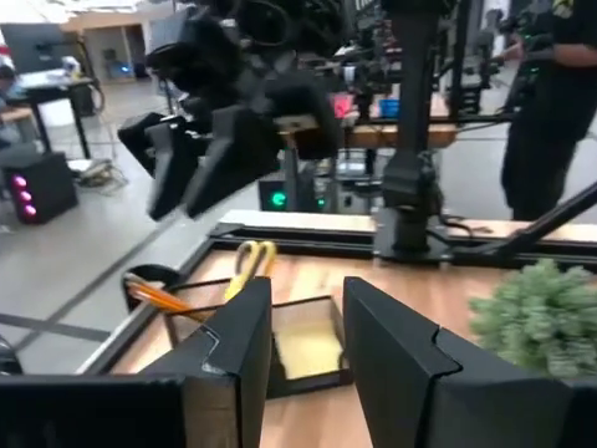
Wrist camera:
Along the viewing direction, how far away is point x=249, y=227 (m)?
0.821 m
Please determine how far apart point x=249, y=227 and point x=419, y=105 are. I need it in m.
0.401 m
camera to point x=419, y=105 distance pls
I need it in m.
0.589 m
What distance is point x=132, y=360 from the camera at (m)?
0.508 m
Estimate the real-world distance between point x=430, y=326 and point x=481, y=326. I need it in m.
0.368 m
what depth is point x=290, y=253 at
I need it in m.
0.744 m
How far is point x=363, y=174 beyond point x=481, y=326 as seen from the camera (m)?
1.974 m
